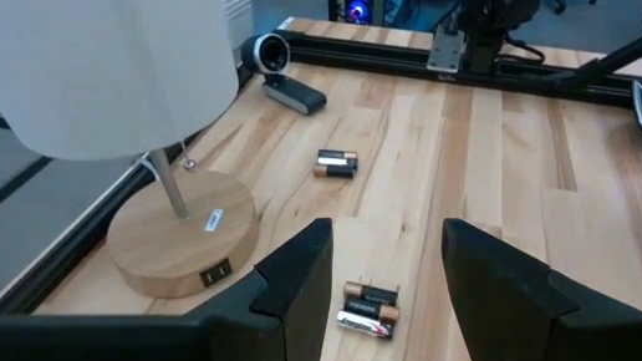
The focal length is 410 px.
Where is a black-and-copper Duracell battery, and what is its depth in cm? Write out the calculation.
Position in the image: (371, 294)
Opposite edges: (345, 287), (396, 300)
Size in the image = sqrt((396 - 345)^2 + (300 - 287)^2) = 53 px
Actual size ≈ 4.6 cm
Distance = focal length * actual size / size in the image = 410 * 4.6 / 53 = 35.6 cm
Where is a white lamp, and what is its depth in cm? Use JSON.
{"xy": [90, 37], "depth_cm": 20.6}
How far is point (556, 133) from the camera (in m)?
0.56
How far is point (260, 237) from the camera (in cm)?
42.0
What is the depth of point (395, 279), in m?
0.38
